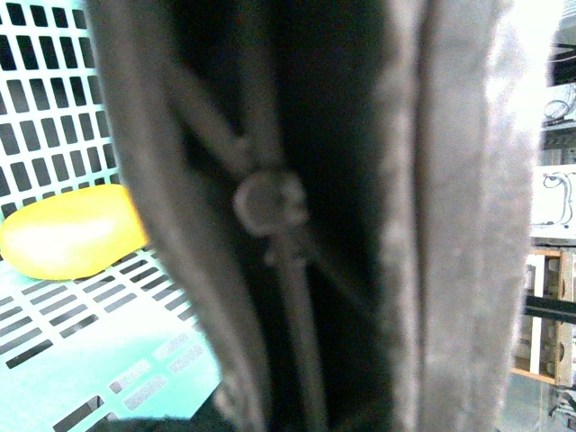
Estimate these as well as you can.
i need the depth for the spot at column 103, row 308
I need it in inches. about 9.2 in
